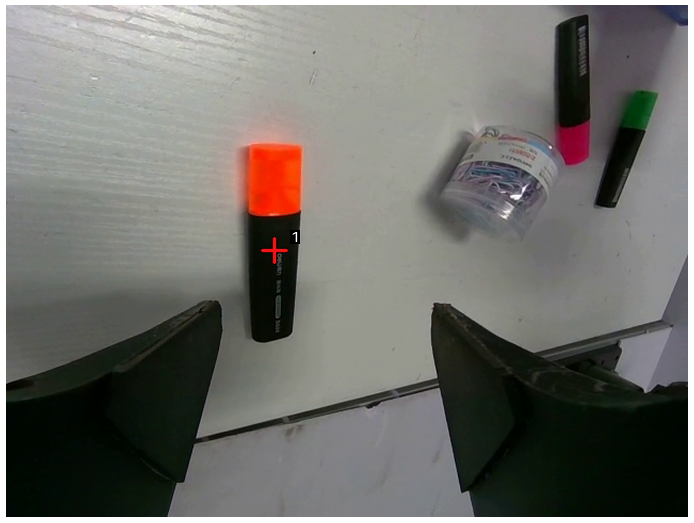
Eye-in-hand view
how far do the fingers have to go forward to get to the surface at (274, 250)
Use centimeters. 6 centimetres
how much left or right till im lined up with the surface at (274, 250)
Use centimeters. 3 centimetres left
